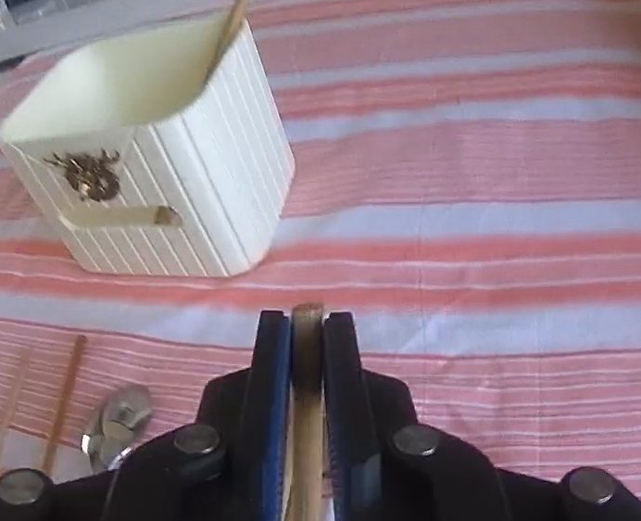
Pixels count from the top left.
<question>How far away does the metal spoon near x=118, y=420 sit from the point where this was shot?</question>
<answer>About 12.0in.</answer>
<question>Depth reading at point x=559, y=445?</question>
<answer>About 9.5in.</answer>
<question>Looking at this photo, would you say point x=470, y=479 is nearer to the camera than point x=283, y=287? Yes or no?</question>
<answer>Yes.</answer>
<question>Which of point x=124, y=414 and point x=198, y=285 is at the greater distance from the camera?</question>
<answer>Point x=198, y=285.</answer>
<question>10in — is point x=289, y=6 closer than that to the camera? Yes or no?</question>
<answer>No.</answer>
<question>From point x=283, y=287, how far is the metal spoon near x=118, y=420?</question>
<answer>About 5.1in.</answer>
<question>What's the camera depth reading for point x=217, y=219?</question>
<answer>About 13.0in.</answer>
